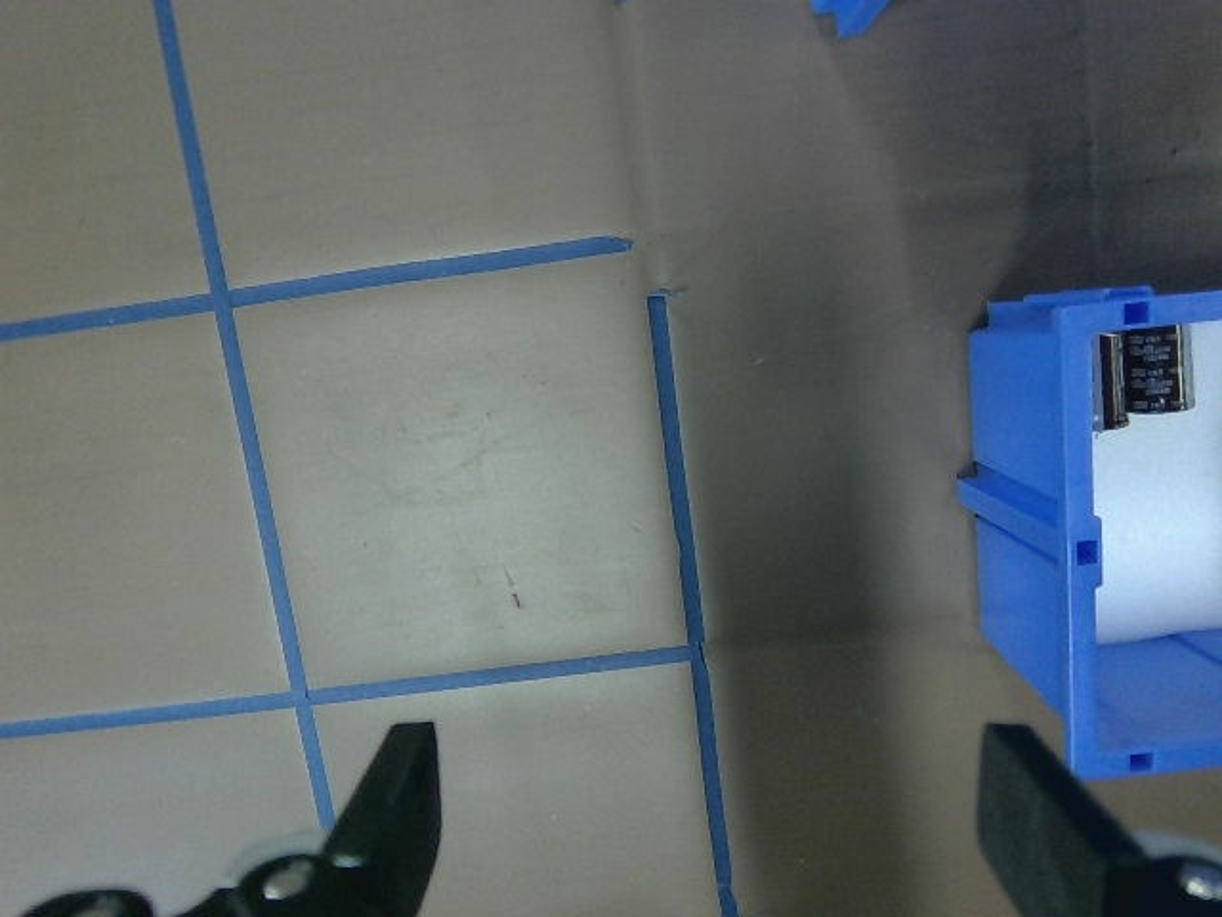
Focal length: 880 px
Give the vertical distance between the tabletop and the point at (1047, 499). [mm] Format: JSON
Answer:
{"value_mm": 86}
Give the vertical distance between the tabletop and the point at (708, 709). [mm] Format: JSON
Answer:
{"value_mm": 0}
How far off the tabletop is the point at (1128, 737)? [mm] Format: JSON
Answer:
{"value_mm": 103}
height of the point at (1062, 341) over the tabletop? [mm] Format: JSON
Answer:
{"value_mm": 116}
